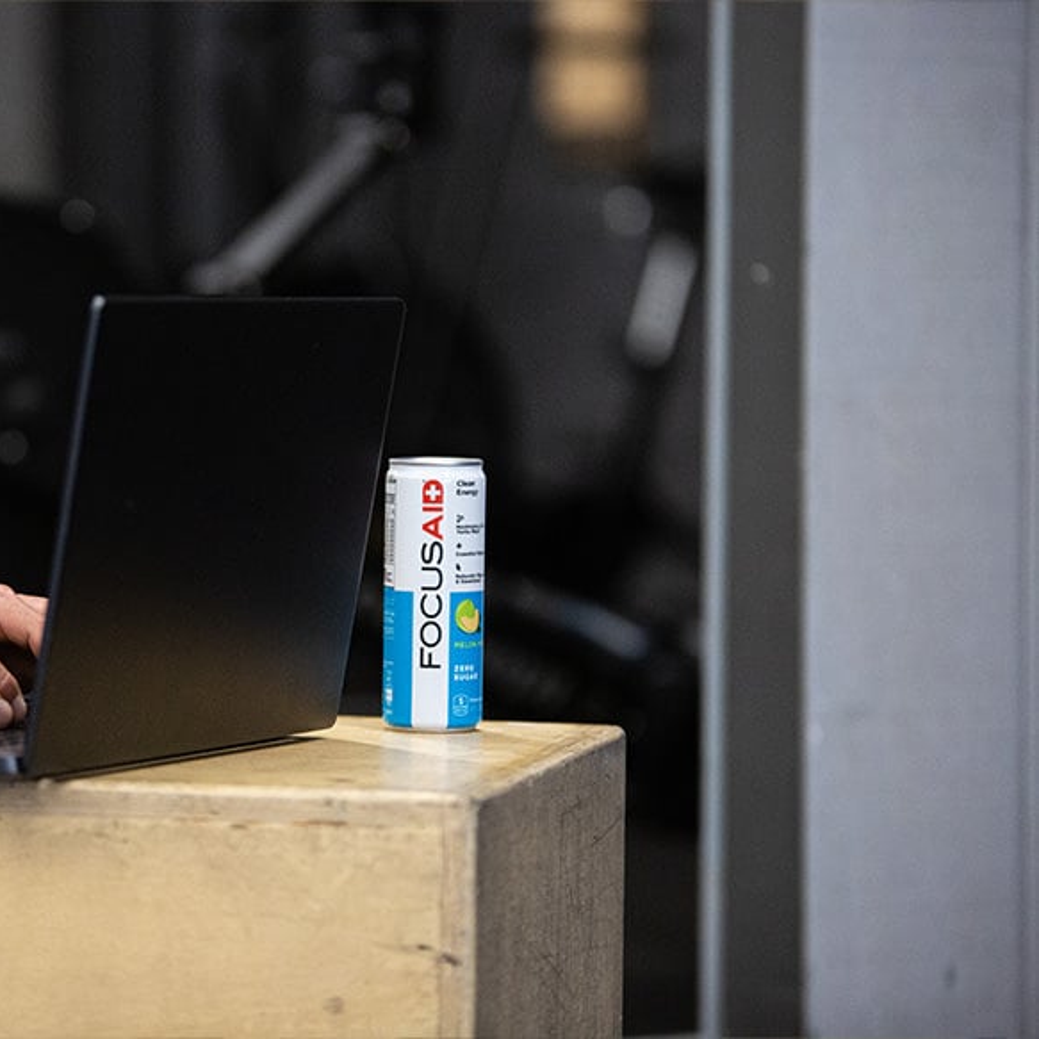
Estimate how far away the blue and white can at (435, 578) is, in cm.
341.5
